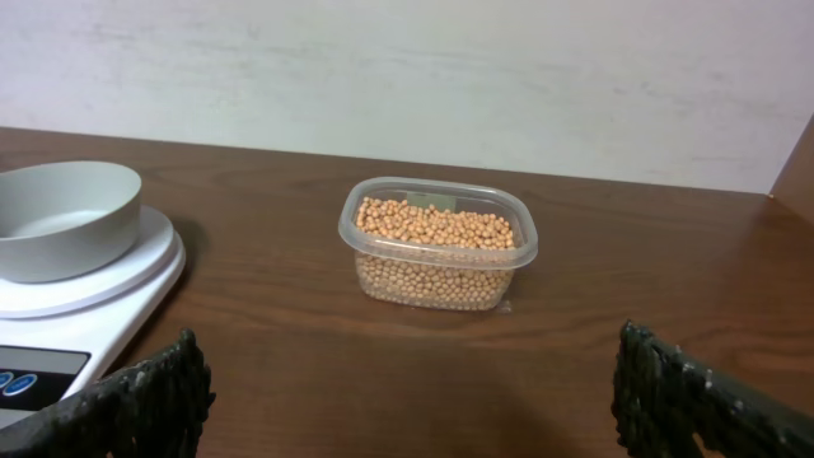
How far do the arm's fingertips sit from the bowl at 69,201 (millimetres)?
Answer: 379 mm.
How far is the scale at 71,319 from the end effector fingertips (millimetres)?
Answer: 291 mm.
